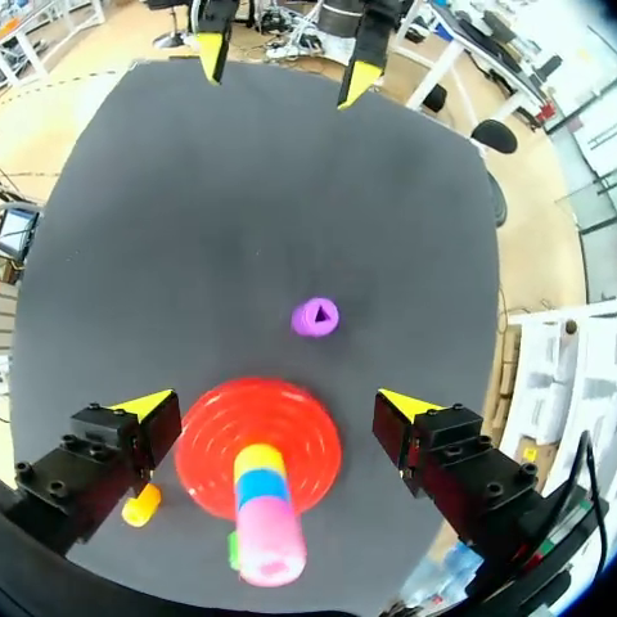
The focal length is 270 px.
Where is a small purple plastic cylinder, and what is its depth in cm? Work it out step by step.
Location: (315, 318)
Endpoints: (315, 297), (315, 336)
Apparent size = 336 - 297 = 39 px
Real size ≈ 3.2 cm
Depth = focal length × real size / apparent size = 270 × 3.2 / 39 = 22.2 cm
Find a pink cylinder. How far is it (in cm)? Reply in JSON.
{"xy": [269, 530], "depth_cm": 11.3}
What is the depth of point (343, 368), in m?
0.274
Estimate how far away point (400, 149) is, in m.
0.321
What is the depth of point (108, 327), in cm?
24.9
